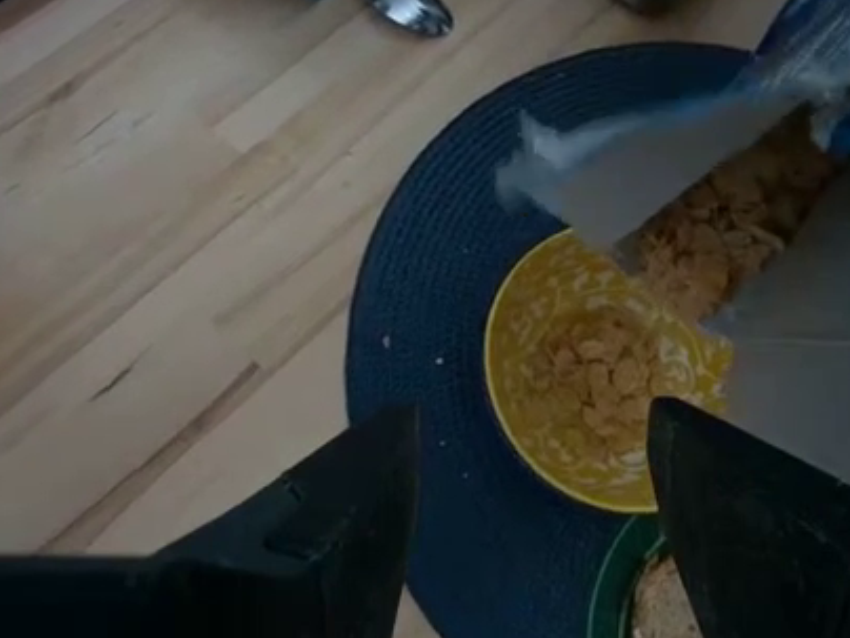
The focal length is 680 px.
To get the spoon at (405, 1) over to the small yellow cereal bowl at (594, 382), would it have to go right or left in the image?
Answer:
right
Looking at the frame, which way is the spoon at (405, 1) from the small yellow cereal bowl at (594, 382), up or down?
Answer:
up
